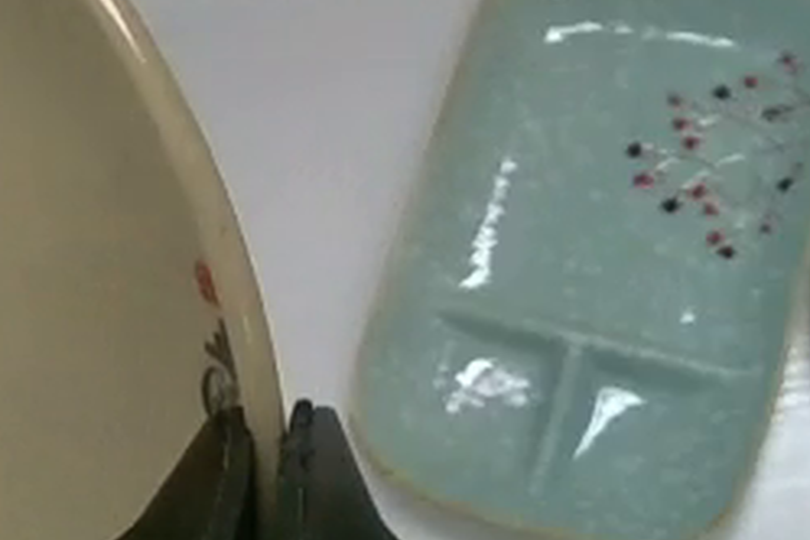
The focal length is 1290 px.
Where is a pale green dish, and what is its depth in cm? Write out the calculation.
Position in the image: (570, 362)
Opposite edges: (418, 192), (799, 287)
Size in the image = sqrt((799 - 418)^2 + (287 - 192)^2) = 393 px
Actual size ≈ 13.6 cm
Distance = focal length * actual size / size in the image = 1290 * 13.6 / 393 = 44.6 cm
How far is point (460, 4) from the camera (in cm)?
50.9
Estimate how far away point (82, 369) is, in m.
0.178
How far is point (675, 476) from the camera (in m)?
0.417
